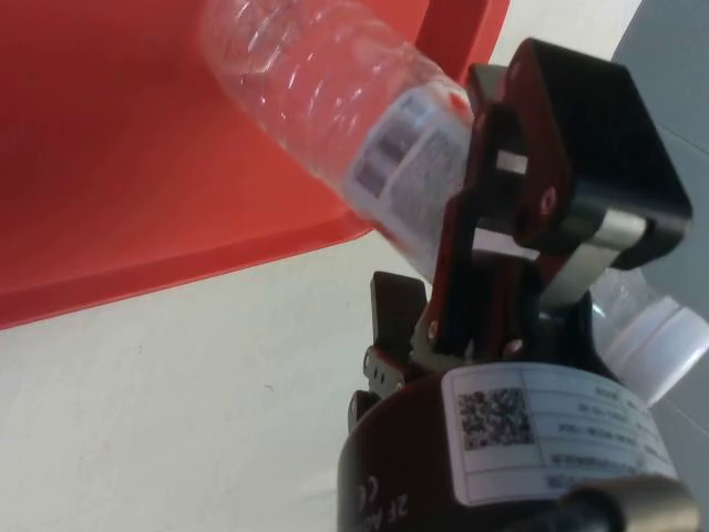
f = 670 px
[request] distance from camera to the spot at 1,130 (cm)?
[reply] 26
[request] If I'm looking through this camera, how far away is the spot at 70,399 (cm)?
[reply] 39
[request] How far does the camera sit from the spot at 43,481 (cm)?
[reply] 42
